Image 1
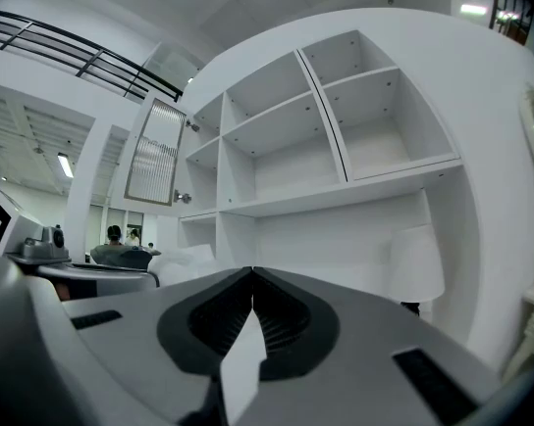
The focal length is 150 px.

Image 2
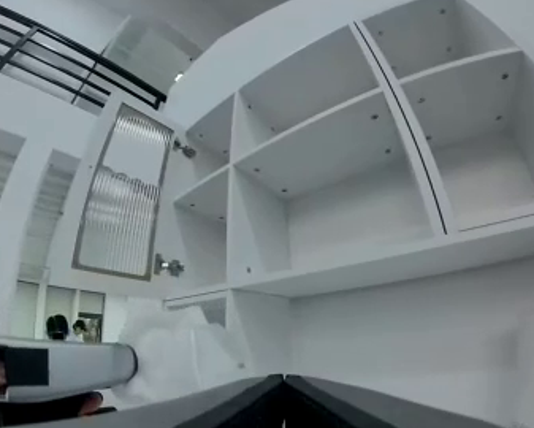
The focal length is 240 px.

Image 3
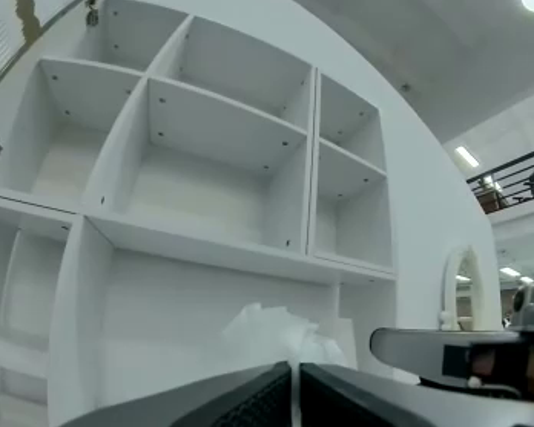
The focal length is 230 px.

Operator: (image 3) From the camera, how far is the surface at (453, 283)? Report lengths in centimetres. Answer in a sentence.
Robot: The range from the camera to the surface at (453, 283) is 99.7 cm.
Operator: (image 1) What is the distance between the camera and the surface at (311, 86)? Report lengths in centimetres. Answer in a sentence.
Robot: The camera sees the surface at (311, 86) at a depth of 37.7 cm.
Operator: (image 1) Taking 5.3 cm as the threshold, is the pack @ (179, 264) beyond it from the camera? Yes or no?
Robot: Yes
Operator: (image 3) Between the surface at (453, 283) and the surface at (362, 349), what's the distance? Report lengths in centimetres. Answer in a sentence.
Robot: Measured point to point, the surface at (453, 283) and the surface at (362, 349) are 86.2 cm apart.
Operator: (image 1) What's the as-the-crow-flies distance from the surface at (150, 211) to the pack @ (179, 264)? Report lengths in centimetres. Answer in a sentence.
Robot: The segment joining the surface at (150, 211) and the pack @ (179, 264) has a length of 58.3 cm.
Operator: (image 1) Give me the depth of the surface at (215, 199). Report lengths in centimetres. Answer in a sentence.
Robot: The surface at (215, 199) sits 86.5 cm from the camera.
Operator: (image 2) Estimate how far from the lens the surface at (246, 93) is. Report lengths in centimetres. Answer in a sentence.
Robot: The range from the camera to the surface at (246, 93) is 80.1 cm.
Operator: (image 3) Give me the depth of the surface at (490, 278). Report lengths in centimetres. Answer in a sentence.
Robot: Along the camera's viewing axis, the surface at (490, 278) is 140.5 cm out.
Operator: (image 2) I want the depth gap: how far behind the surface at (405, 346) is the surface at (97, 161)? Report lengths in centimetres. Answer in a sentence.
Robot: The offset in depth of the surface at (97, 161) relative to the surface at (405, 346) is 20.1 cm.
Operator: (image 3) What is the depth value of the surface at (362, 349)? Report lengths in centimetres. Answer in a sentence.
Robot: The distance between the lens and the surface at (362, 349) is 56.7 cm.
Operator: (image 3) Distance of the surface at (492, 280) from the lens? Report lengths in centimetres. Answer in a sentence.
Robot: The surface at (492, 280) has a depth from the camera of 142.1 cm.
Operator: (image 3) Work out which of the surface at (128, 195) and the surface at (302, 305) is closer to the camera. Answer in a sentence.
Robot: Of the surface at (128, 195) and the surface at (302, 305), the camera is closer to the surface at (128, 195).
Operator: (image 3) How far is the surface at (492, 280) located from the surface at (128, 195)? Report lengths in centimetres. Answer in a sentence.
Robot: In the real scene, the surface at (492, 280) and the surface at (128, 195) are separated by 255.4 cm, point to point.
